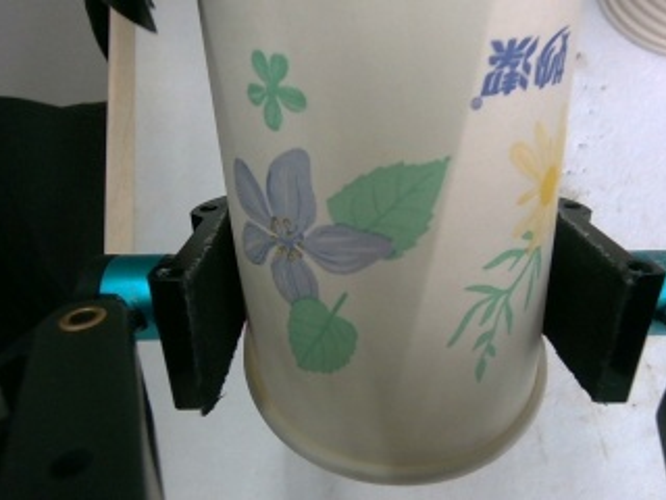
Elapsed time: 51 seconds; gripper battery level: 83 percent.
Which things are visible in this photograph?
The photograph shows a floral-patterned paper cup, black gripper jaws with teal parts, a pale surface with a wooden edge, and part of a round, ridged object in the upper right corner.
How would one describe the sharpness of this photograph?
Slightly soft, but clear overall.
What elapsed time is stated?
51 seconds.
Which one is closer up, the flower-printed white paper cup at column 388, row 209 or the spot at pixel column 180, row 55?
the flower-printed white paper cup at column 388, row 209
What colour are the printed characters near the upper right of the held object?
The printed characters are blue.
